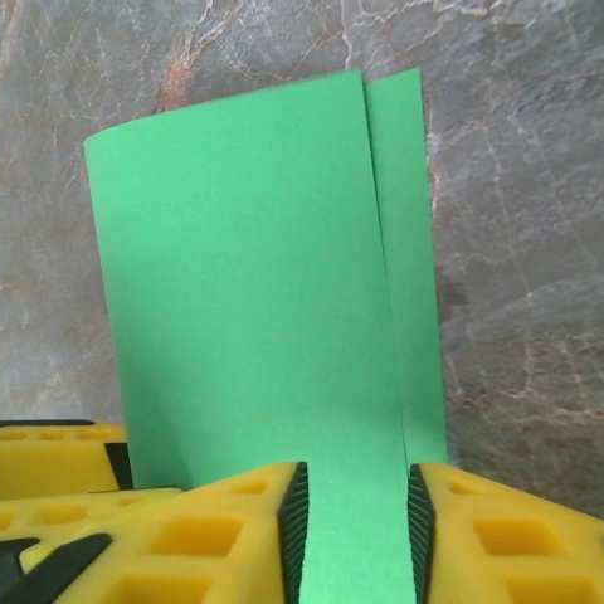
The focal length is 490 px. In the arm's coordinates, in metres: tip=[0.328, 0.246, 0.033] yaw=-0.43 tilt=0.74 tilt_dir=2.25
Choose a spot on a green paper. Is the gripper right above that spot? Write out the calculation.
Green paper: at (235, 204)
Going straight down, the gripper lands at: (396, 459)
Offset right in the picture ≈ -0.036 m
Offset up in the picture ≈ 0.053 m
Picture right, in the arm's axes = (cos(yaw), sin(yaw)) = (cos(-0.43), sin(-0.43)) = (0.909, -0.417)
Picture up, in the arm's axes = (-sin(yaw), cos(yaw)) = (0.417, 0.909)
Move = offset right · picture right + offset up · picture up = -0.036 · (0.909, -0.417) + 0.053 · (0.417, 0.909) = (-0.011, 0.063) m
Goal = tip + move = (0.328, 0.246) + (-0.011, 0.063) = (0.317, 0.309) m
Length of the move = √((-0.011)² + 0.063²) = 0.064 m
Lined up (within 0.02 m)? 0.064 ≥ 0.02, so no
